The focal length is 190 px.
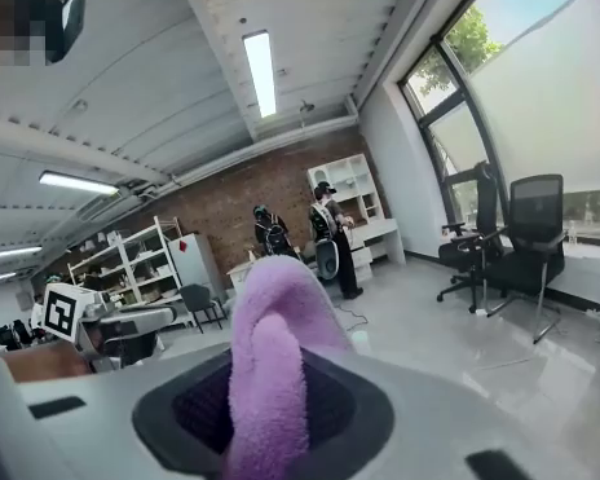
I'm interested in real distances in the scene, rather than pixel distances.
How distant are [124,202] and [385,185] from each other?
4.853 metres

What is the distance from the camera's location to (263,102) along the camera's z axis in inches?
74.60

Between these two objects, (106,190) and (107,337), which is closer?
(107,337)

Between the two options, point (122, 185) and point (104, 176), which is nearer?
point (104, 176)

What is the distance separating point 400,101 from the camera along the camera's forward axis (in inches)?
90.61

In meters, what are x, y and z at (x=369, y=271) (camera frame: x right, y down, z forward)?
(1.061, 0.465, 2.925)

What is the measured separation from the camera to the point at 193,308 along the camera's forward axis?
2427 millimetres

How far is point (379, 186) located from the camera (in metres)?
3.510

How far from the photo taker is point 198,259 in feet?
9.181

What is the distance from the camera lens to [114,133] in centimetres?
151.4

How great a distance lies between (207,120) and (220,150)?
1021mm

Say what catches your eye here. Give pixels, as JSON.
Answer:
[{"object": "purple cloth", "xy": [270, 412]}]

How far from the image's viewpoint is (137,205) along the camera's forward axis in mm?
3084

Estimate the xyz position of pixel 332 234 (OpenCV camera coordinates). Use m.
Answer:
(0.380, -0.060, 2.243)

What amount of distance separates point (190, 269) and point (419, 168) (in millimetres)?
3674

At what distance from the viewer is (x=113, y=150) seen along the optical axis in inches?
68.98

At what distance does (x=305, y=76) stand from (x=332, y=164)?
1.414m

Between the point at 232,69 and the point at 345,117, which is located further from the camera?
the point at 345,117
